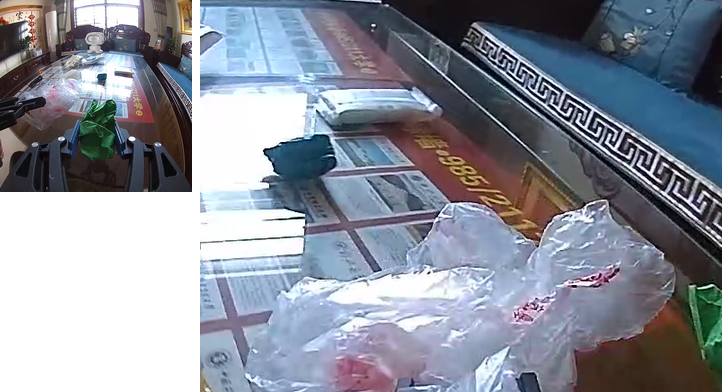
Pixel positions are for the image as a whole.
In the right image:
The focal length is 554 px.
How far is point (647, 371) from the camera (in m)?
0.35
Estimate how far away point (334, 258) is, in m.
0.37
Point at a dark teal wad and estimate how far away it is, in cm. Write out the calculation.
Position in the image: (299, 158)
Edge pixels: (270, 166), (335, 152)
Size in the image = √((335 − 270)² + (166 − 152)²) = 66 px
Physical size ≈ 5.5 cm
Distance from the camera = focal length × physical size / size in the image = 554 × 5.5 / 66 = 46.2 cm
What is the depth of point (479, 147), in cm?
59.1
